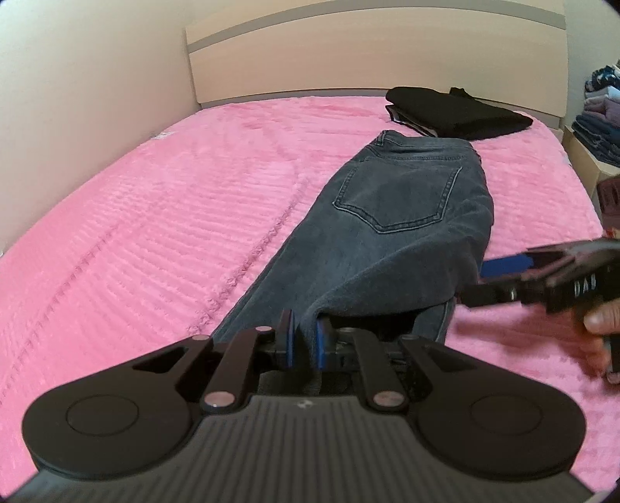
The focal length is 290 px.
The headboard seen at 349,50 appears at a camera distance of 76.7 cm.
The pink bedspread seen at 155,201 and the folded black garment seen at 457,112 sit about 66.8 cm from each other.
Subtracting the depth of the surface at 440,104 from that of the surface at 114,100 gives 24.1 cm.
The camera's distance to the folded black garment seen at 457,112 comes out to 50.4 cm.
The camera sees the pink bedspread seen at 155,201 at a depth of 52.7 cm.
Comparing how far the surface at 371,141 and the surface at 112,179 are from the camera, the nearer is the surface at 371,141.
Seen from the camera, the surface at 94,114 lies at a depth of 73.6 cm.
